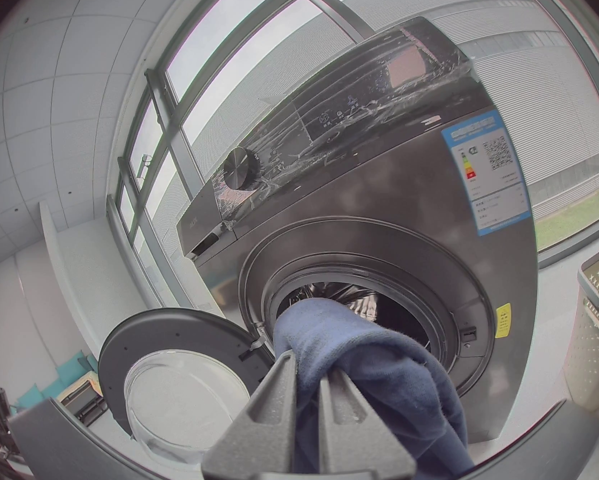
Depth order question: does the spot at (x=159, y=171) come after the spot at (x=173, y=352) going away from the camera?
yes
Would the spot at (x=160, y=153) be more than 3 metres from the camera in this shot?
no
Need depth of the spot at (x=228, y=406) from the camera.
0.26 metres
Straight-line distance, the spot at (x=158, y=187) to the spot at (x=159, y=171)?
0.19 metres
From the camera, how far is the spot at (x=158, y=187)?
1.84 metres
